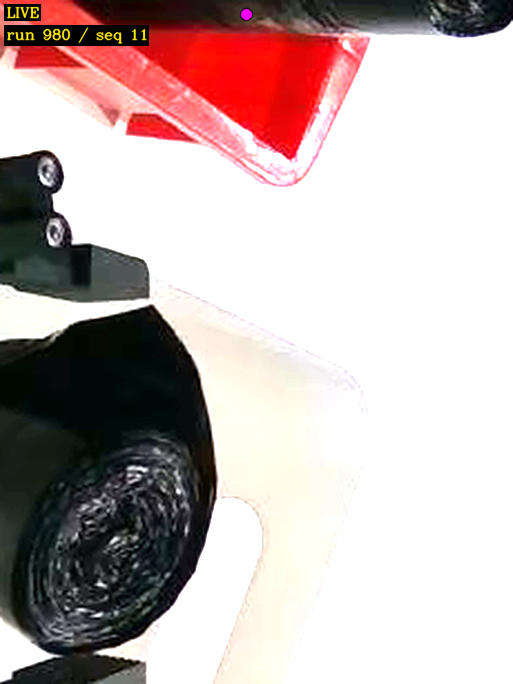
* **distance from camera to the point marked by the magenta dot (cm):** 22.5
